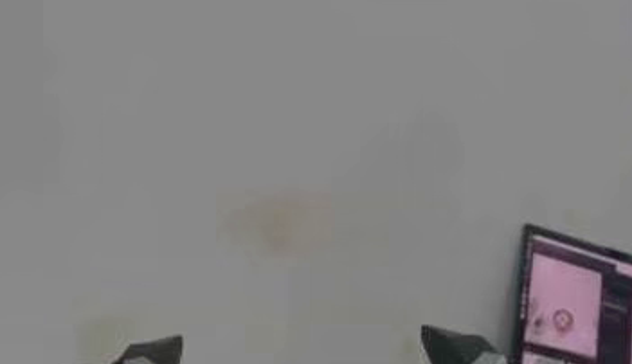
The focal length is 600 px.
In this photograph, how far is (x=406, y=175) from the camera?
0.790m

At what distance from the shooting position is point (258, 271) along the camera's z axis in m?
0.722

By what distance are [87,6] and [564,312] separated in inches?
28.60

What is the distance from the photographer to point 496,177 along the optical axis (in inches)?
32.77

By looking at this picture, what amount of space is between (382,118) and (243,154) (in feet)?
0.624

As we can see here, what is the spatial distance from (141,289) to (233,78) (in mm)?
276

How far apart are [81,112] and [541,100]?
0.618m

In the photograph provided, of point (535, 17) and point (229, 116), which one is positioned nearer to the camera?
point (229, 116)

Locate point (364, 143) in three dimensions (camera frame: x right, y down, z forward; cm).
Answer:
(6.1, -4.9, 77.5)

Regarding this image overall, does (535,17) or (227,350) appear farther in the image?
(535,17)

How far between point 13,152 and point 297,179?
333 mm

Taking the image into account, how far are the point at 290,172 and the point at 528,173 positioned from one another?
345mm

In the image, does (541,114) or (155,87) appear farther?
(541,114)

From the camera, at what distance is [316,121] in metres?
0.756

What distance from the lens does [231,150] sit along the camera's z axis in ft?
2.365

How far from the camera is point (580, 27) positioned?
2.915ft

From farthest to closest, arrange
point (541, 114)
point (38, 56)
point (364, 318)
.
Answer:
point (541, 114) > point (364, 318) > point (38, 56)

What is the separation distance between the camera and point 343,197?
0.761 metres

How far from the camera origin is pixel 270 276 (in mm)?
726

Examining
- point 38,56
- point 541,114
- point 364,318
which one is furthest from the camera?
point 541,114

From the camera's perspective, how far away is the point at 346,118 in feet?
2.522

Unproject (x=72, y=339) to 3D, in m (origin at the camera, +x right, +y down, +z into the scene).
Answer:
(-0.277, 0.179, 0.651)

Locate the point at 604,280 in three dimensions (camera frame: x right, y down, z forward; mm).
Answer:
(404, 139, 853)
